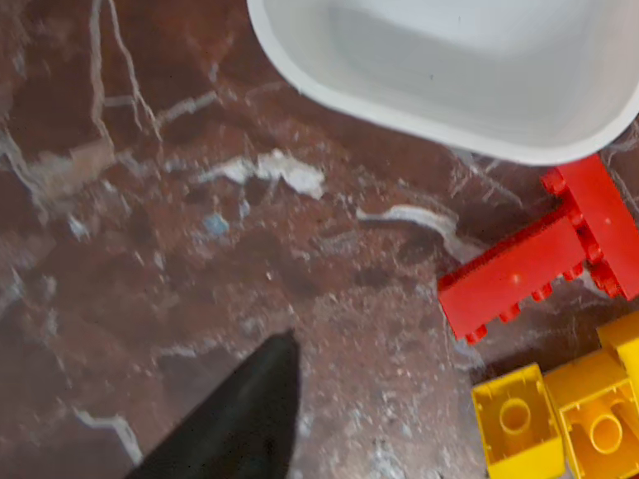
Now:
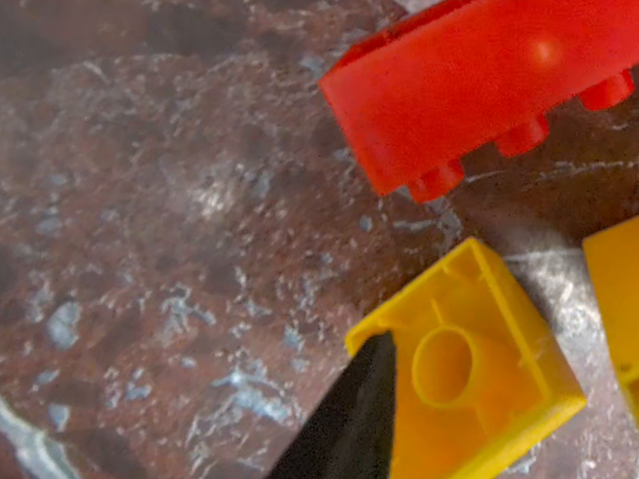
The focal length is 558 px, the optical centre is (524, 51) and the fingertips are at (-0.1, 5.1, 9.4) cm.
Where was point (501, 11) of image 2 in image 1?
[498, 263]
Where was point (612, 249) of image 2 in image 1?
[554, 371]
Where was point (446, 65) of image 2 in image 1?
[479, 286]
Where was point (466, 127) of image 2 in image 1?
[485, 312]
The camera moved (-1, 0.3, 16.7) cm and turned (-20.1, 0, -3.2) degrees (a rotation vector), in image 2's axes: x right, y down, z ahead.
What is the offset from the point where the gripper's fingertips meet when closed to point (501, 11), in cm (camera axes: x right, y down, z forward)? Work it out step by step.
In image 1: (498, 263)
Lens distortion: small, but non-square pixels can throw off triangulation
Depth ≈ 8.3 cm
Right of the camera = (x − centre x) × depth ÷ focal length = (501 − 524) × 8.3 ÷ 558 = -0.3 cm
Down from the camera = (y − centre y) × depth ÷ focal length = (11 − 51) × 8.3 ÷ 558 = -0.6 cm
Offset = (right, down, depth) − fingertips = (-0.3, -0.6, 8.3) − (-0.1, 5.1, 9.4) = (-0.2, -5.7, -1.1) cm
Is that point where the fingertips would close? no
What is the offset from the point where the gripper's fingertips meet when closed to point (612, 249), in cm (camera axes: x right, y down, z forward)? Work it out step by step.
In image 1: (554, 371)
Lens distortion: small, but non-square pixels can throw off triangulation
Depth ≈ 11.4 cm
Right of the camera ≈ 1.8 cm
Down from the camera ≈ 3.8 cm
Offset = (right, down, depth) − fingertips = (1.8, 3.8, 11.4) − (-0.1, 5.1, 9.4) = (1.9, -1.3, 2.0) cm
Is that point where the fingertips would close? no
